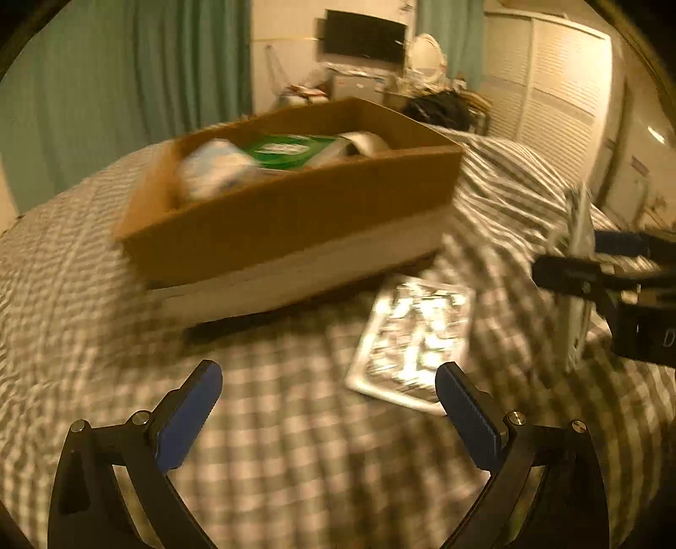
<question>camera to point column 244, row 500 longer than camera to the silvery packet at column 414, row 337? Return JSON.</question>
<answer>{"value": false}</answer>
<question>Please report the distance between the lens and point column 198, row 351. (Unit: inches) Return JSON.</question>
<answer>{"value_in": 6.7}</answer>
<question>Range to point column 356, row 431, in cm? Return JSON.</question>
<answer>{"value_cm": 13.9}</answer>
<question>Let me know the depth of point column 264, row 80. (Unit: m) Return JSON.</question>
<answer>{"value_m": 1.515}</answer>
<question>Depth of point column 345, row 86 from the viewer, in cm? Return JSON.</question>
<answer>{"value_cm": 143.0}</answer>
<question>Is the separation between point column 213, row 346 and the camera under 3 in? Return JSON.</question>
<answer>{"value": false}</answer>
